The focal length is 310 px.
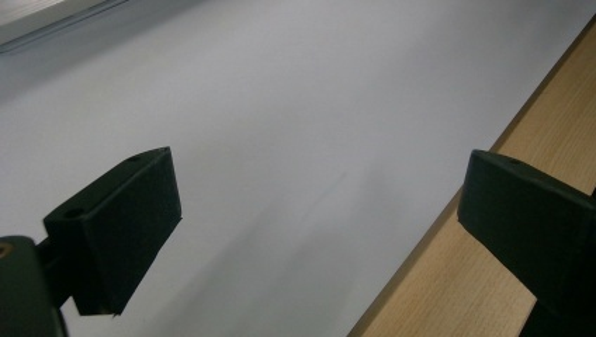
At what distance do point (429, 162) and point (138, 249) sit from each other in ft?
0.446

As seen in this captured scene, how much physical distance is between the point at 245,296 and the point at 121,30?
193mm

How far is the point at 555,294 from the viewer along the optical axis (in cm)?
6.7

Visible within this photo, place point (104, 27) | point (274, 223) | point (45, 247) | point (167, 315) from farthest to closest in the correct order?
point (104, 27) > point (274, 223) > point (167, 315) > point (45, 247)

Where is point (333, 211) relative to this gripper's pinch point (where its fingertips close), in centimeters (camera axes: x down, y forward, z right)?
(1.8, 2.8, 0.6)

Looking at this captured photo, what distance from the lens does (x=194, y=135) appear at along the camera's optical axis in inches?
6.30

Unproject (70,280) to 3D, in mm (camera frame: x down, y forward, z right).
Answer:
(24, 64, -48)

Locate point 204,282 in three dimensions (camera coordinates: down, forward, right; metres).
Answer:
(0.046, 0.121, -0.037)

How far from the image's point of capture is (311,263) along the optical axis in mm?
127

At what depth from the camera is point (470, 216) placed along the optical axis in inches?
3.70

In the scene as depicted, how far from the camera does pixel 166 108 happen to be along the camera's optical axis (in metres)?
0.169

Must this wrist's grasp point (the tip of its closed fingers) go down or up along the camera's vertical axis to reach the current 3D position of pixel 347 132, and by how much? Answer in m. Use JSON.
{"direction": "up", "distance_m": 0.021}

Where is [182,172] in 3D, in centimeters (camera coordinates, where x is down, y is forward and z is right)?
(0.2, 14.8, -5.6)

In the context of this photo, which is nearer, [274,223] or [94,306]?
[94,306]

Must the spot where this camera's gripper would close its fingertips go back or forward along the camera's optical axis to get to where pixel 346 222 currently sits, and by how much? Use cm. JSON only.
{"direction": "forward", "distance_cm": 2.5}

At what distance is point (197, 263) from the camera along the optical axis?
125 mm

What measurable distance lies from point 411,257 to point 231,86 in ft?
0.438

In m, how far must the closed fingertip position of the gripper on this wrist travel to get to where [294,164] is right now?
0.042

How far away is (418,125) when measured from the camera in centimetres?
16.9

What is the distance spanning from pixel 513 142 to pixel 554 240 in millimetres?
142

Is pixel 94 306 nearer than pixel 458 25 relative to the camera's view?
Yes

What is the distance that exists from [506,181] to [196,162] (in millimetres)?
128

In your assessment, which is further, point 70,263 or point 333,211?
point 333,211

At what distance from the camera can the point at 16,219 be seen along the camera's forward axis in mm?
133

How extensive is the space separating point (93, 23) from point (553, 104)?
31.4 cm

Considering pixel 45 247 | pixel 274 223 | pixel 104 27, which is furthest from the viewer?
pixel 104 27

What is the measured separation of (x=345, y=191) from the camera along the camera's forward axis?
0.477ft
